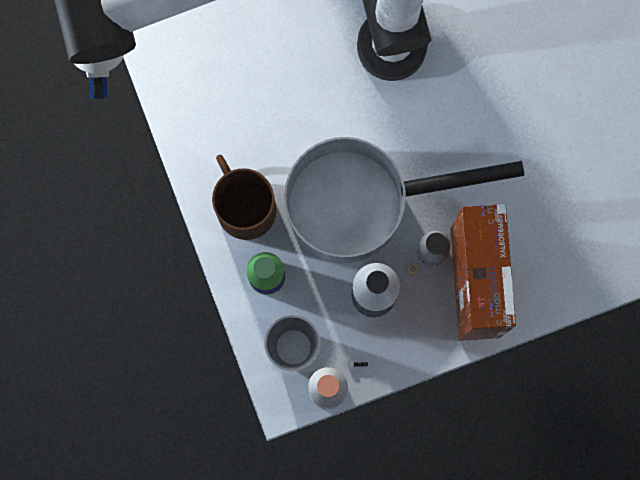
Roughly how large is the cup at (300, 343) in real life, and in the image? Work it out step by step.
True span ≈ 7.8 cm
Edge pixels: (264, 343), (320, 343)
Apparent span = 320 - 264 = 56 px
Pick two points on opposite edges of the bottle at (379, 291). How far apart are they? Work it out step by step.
True span ≈ 6.1 cm
Edge pixels: (353, 283), (396, 297)
Apparent span = sqrt((396 - 353)^2 + (297 - 283)^2) = 45 px
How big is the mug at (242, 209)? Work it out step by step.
True span ≈ 9.9 cm
Edge pixels: (240, 238), (247, 169)
Apparent span = sqrt((247 - 240)^2 + (238 - 169)^2) = 69 px
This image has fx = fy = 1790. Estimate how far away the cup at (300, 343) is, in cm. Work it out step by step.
Distance from the camera = focal length * true span / apparent span = 1790 * 7.8 / 56 = 249.3 cm
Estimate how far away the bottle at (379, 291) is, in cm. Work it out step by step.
Distance from the camera = focal length * true span / apparent span = 1790 * 6.1 / 45 = 242.6 cm
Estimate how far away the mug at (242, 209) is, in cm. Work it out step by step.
Distance from the camera = focal length * true span / apparent span = 1790 * 9.9 / 69 = 256.8 cm
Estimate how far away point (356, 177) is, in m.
2.597
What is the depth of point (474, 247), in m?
2.364
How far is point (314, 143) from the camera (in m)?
2.608
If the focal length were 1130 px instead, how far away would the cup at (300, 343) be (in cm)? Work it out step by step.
Distance from the camera = focal length * true span / apparent span = 1130 * 7.8 / 56 = 157.4 cm
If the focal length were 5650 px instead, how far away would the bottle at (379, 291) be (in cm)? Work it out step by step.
Distance from the camera = focal length * true span / apparent span = 5650 * 6.1 / 45 = 765.9 cm
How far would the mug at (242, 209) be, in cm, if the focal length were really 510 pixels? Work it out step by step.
Distance from the camera = focal length * true span / apparent span = 510 * 9.9 / 69 = 73.2 cm
